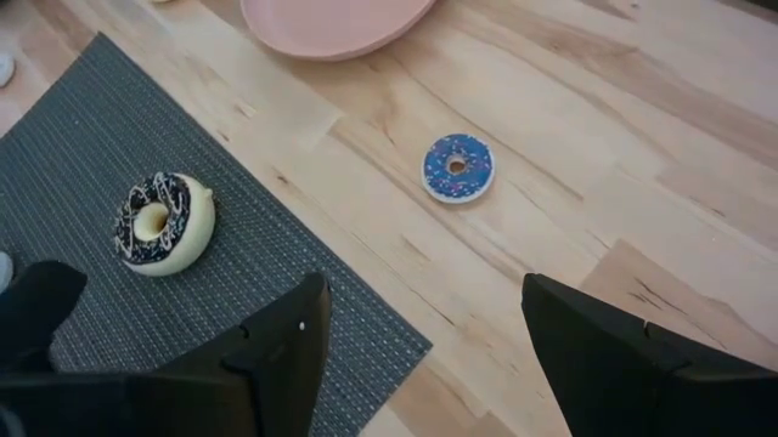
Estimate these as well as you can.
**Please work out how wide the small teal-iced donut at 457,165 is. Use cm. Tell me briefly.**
4.8 centimeters

